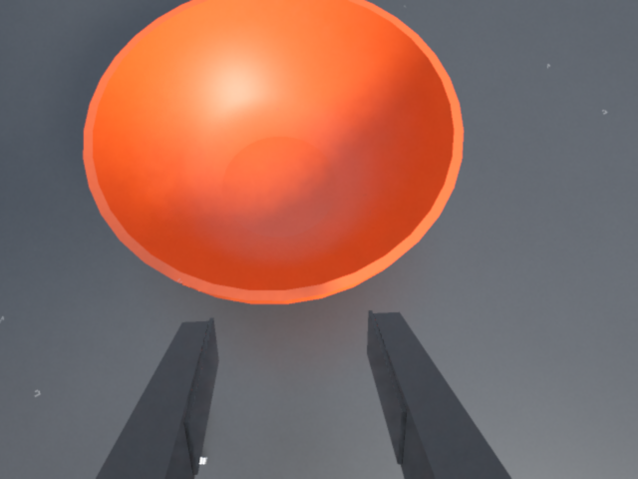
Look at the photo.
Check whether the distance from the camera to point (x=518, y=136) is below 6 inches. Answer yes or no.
no
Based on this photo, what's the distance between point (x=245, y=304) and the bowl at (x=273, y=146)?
2.8 inches
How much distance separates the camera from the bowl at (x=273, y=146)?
8.0 inches
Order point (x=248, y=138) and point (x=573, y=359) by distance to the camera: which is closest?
point (x=573, y=359)
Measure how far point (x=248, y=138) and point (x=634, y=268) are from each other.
6.6 inches
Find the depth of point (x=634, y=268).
7.5 inches
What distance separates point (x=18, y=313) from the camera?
6.8 inches
